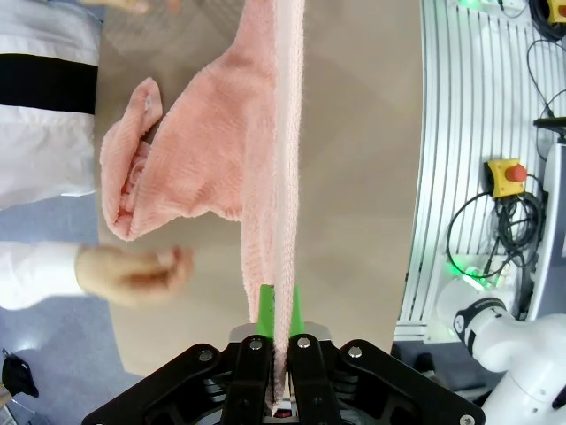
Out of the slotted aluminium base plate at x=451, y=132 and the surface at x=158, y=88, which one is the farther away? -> The slotted aluminium base plate at x=451, y=132
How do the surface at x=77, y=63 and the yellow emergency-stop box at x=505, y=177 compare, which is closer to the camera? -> The surface at x=77, y=63
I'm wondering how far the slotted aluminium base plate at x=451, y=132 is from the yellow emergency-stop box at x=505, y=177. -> ~15.7 cm
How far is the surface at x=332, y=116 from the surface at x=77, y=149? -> ~45.1 cm
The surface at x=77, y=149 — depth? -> ~48.4 cm
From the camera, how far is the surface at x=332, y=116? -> ~49.9 cm
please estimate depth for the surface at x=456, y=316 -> ~60.7 cm
